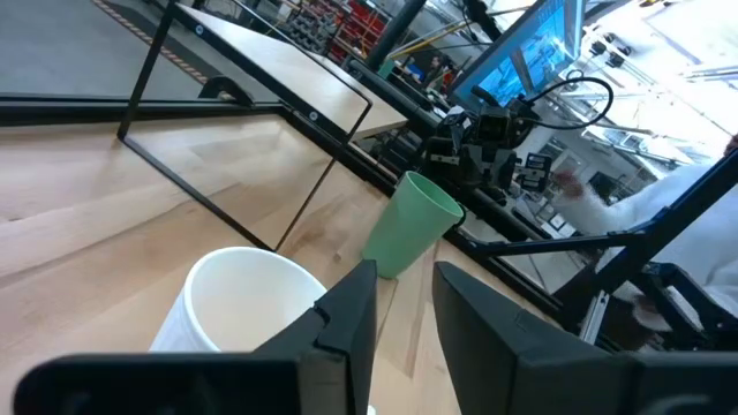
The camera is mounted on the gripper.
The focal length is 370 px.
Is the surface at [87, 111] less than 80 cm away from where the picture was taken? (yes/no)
Yes.
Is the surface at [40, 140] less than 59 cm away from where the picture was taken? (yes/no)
Yes.
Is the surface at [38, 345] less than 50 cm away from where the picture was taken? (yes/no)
Yes.
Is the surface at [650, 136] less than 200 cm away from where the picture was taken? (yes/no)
No.
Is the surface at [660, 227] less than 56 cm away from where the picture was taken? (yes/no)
No.
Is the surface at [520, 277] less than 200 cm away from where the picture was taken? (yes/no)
Yes.
